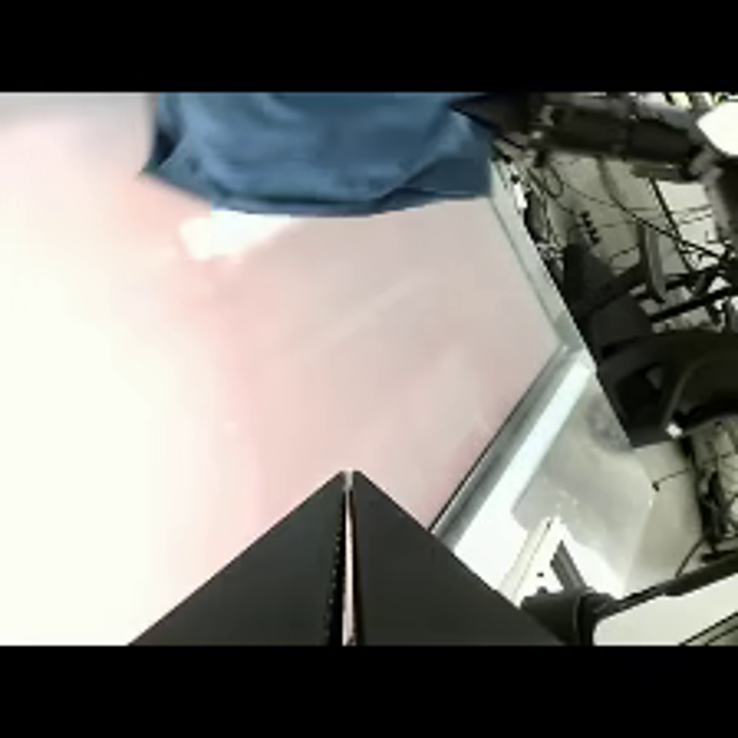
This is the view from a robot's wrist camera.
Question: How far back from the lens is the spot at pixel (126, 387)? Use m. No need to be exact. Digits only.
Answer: 0.62

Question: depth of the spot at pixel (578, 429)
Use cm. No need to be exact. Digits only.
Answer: 120

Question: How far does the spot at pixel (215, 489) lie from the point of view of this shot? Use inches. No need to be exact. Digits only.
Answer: 26

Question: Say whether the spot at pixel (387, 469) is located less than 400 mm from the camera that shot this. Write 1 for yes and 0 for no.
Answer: 0

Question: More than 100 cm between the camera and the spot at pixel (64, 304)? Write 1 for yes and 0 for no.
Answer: 0

